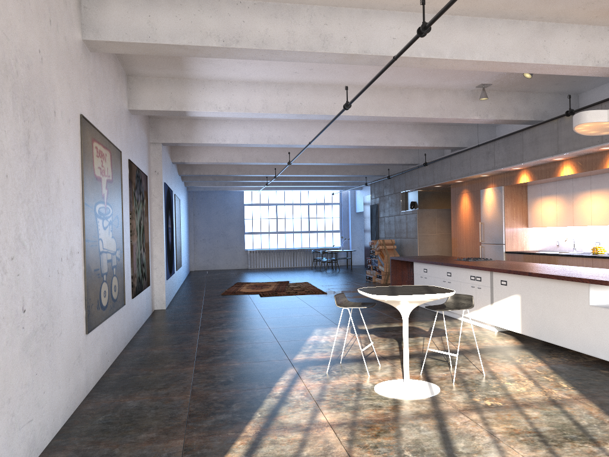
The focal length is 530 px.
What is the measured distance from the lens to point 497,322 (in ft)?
25.0

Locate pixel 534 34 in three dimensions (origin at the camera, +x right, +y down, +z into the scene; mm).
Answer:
(2470, -2437, 6258)

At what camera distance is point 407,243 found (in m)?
15.5

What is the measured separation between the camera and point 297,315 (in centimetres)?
975

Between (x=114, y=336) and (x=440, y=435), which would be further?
(x=114, y=336)

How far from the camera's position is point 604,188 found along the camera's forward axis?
9117 millimetres

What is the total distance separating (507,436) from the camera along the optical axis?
12.5ft

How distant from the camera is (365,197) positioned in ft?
76.1

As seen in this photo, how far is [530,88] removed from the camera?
9.22 meters

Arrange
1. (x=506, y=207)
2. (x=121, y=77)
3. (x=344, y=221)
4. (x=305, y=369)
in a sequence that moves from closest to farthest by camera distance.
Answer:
1. (x=305, y=369)
2. (x=121, y=77)
3. (x=506, y=207)
4. (x=344, y=221)

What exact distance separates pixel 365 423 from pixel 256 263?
20355 millimetres

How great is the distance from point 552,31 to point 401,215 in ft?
32.3

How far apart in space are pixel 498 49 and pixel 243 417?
4.91 meters

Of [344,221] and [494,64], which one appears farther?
[344,221]

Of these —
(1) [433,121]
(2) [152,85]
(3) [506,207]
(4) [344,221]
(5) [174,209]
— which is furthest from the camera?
(4) [344,221]

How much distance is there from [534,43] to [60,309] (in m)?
5.81

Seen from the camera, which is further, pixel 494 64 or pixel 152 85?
pixel 152 85

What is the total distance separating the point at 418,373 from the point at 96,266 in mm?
3584

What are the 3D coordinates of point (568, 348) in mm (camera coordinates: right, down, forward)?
(3011, 1355, 6551)

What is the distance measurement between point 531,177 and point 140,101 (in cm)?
725

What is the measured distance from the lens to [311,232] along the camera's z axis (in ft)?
82.1

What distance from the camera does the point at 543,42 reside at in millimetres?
6283

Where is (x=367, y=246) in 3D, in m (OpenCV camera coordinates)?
(1.79, 0.29, 23.01)
